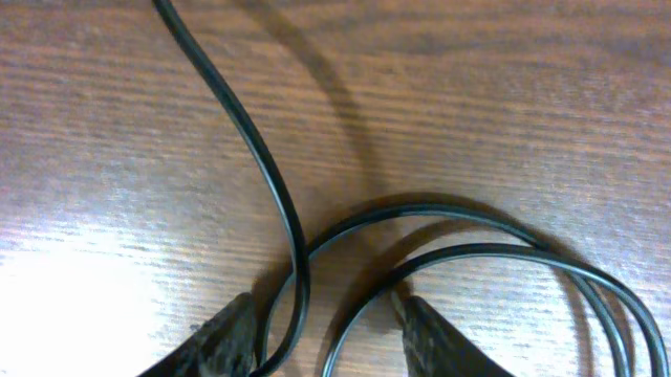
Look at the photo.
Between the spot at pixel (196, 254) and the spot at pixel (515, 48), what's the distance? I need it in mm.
About 99 millimeters.
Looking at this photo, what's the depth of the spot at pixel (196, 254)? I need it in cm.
9.5 centimeters.
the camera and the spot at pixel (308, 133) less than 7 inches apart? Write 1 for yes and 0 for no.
1
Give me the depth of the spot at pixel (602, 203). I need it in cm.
Its depth is about 9.0 centimeters.
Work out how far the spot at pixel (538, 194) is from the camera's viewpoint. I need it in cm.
That's 9.0 centimeters.
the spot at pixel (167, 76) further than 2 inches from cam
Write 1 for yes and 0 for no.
1
